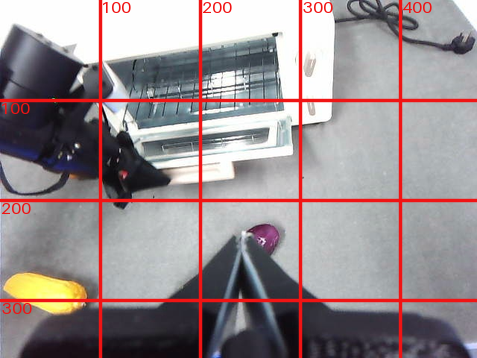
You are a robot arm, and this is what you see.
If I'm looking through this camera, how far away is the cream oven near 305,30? Roughly 419 millimeters
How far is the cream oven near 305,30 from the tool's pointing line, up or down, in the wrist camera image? Up 91 millimeters
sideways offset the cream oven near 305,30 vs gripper Right 77 millimeters
